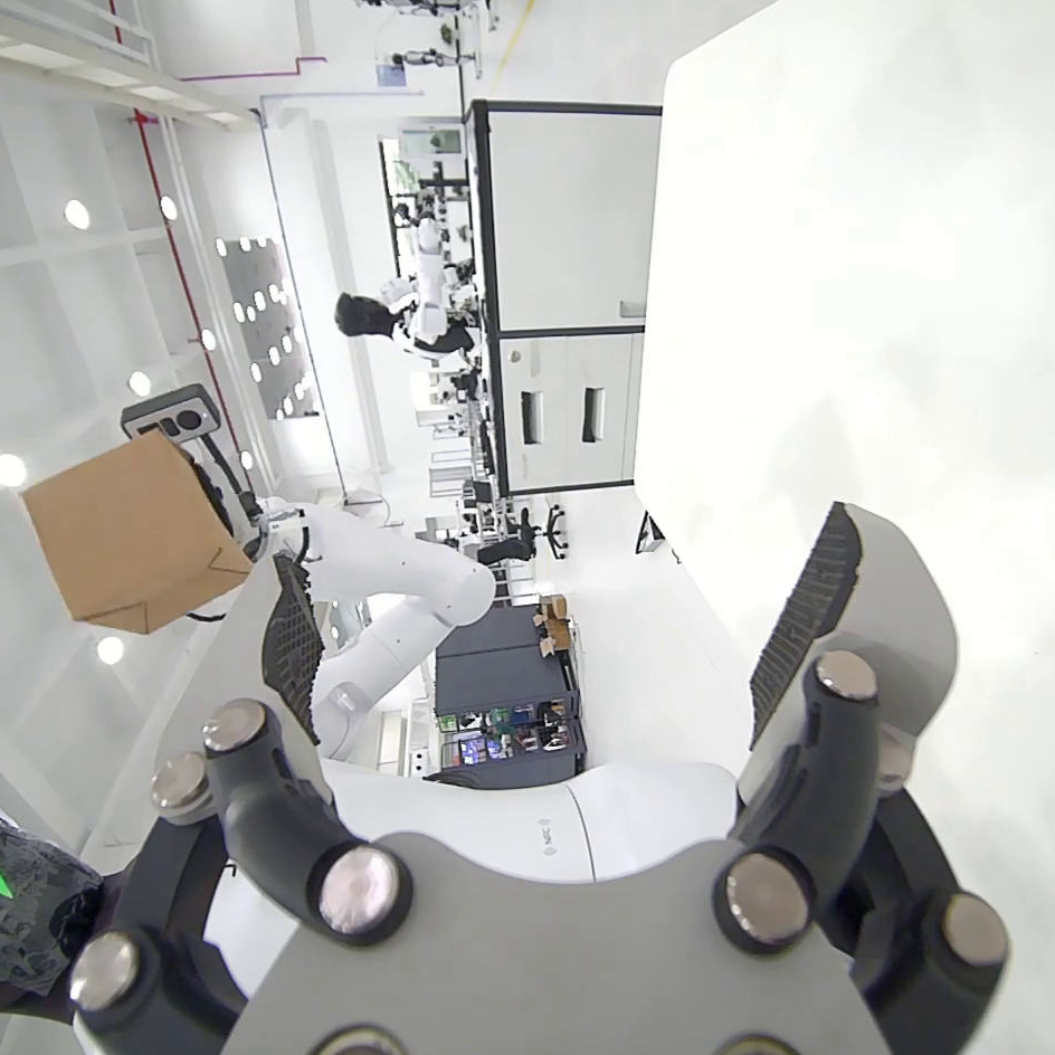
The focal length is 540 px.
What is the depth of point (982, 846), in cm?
31.2
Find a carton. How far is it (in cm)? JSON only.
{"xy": [134, 534], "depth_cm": 27.9}
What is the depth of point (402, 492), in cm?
708.6
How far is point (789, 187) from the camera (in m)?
0.434
